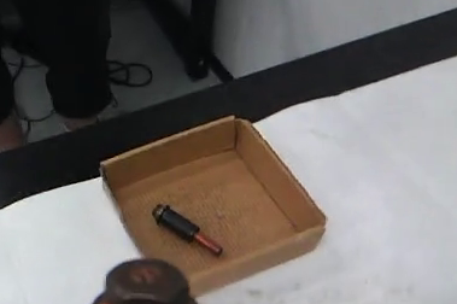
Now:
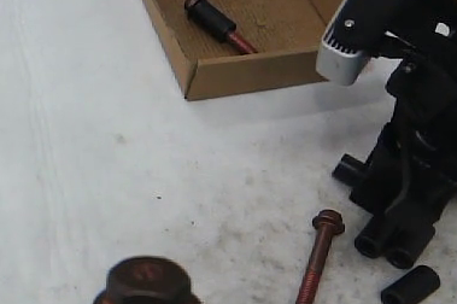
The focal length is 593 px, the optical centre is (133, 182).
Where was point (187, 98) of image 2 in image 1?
out of view
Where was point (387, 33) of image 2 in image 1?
moved
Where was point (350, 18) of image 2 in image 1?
moved
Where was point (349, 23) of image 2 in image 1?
moved
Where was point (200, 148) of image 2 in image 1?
out of view
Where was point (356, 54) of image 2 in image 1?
moved
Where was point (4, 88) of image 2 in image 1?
out of view
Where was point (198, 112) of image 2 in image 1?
out of view
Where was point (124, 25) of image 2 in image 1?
[104, 242]
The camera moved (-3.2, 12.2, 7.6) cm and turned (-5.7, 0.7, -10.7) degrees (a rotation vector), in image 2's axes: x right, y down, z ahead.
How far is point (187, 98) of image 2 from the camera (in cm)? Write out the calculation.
Same point in image 1: out of view, so can't triangulate
Estimated depth ≈ 44.4 cm
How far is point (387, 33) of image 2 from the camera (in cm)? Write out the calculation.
Same point in image 1: it moved, so can't triangulate
Estimated depth ≈ 33.5 cm
